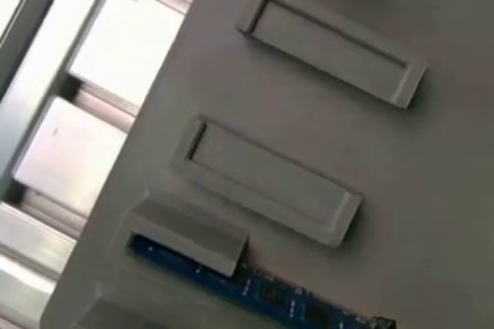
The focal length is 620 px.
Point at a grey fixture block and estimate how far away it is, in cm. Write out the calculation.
Position in the image: (279, 19)
Opposite edges: (251, 5), (418, 85)
Apparent span = sqrt((418 - 251)^2 + (85 - 5)^2) = 185 px
Physical span: about 5.6 cm
Distance = focal length * physical span / apparent span = 620 * 5.6 / 185 = 18.8 cm
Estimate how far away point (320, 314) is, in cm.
18.9
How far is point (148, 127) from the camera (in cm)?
20.0
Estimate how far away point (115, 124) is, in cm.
20.8
